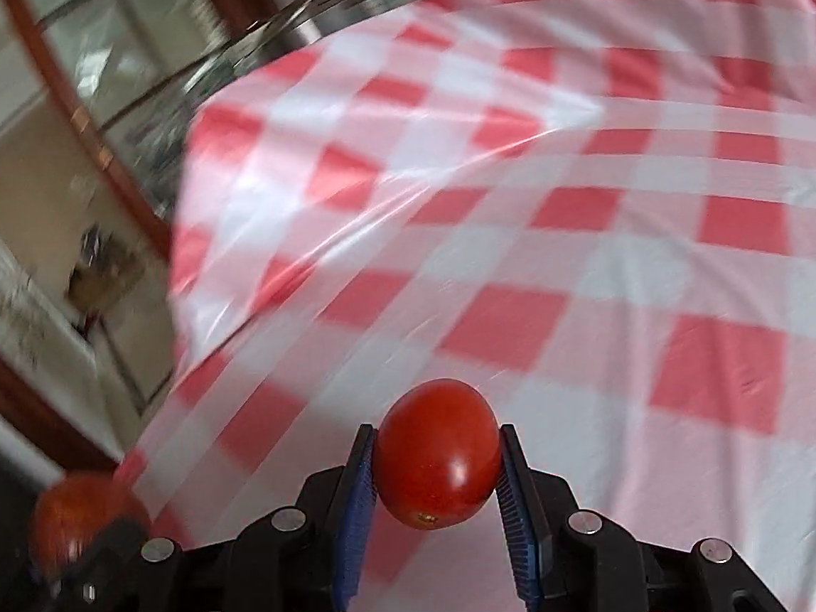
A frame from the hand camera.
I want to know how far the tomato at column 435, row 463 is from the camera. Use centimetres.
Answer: About 9.7 cm
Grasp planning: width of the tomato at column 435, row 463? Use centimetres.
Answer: About 3.1 cm
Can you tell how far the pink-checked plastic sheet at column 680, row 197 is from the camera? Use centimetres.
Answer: About 24.4 cm
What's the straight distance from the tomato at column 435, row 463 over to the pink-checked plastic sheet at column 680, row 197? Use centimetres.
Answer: About 24.7 cm
